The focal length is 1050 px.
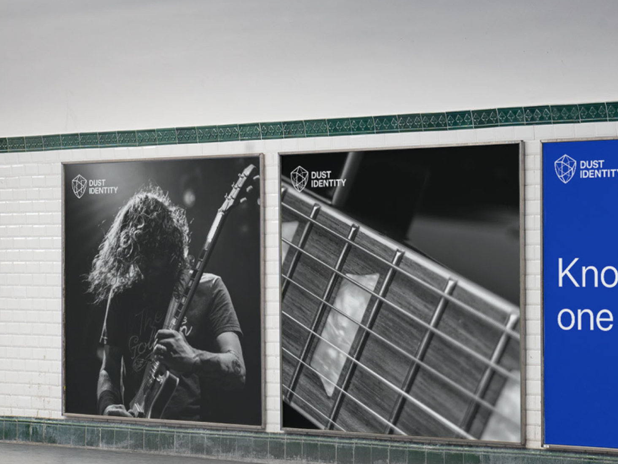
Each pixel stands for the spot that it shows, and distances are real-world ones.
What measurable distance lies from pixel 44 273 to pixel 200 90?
2165mm

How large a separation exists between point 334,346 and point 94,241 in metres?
2.40

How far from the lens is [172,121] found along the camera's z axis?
8.75 m

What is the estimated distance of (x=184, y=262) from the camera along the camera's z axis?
8.63 m

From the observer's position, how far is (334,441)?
7823 millimetres

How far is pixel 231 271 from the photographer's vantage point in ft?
27.6

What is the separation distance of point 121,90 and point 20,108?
106 centimetres

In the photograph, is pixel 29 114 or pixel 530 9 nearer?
pixel 530 9

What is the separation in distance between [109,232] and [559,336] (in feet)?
12.9

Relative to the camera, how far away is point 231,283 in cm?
840

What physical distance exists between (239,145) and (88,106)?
145 centimetres

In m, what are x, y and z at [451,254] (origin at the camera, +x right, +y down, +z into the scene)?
(1.01, 0.16, 7.36)

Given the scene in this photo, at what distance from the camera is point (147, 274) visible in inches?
348

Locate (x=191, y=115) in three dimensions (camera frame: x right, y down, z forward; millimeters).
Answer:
(-914, -919, 8636)

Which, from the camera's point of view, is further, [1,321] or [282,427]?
[1,321]

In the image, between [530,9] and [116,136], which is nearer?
[530,9]

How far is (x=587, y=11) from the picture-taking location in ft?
22.0

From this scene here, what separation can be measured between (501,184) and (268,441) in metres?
2.69

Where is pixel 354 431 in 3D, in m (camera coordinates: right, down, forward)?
(0.34, 1.47, 7.71)

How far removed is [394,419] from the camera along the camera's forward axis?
753cm

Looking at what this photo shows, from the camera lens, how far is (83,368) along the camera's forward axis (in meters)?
9.06
